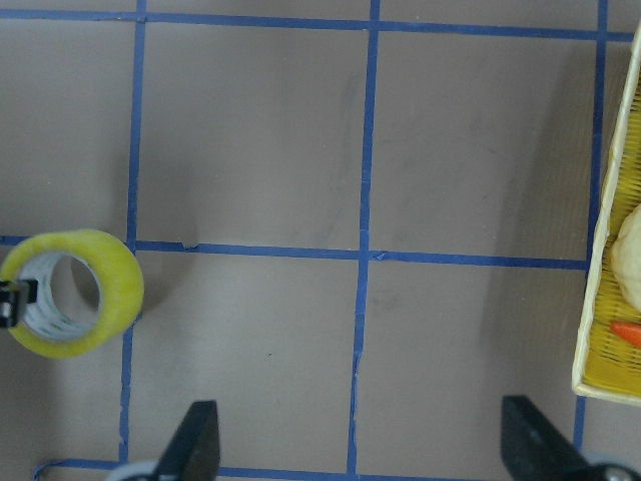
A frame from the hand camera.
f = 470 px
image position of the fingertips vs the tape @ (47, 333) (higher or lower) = lower
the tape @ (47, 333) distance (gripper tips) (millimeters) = 363
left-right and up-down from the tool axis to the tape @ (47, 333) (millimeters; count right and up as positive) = (-260, -50)
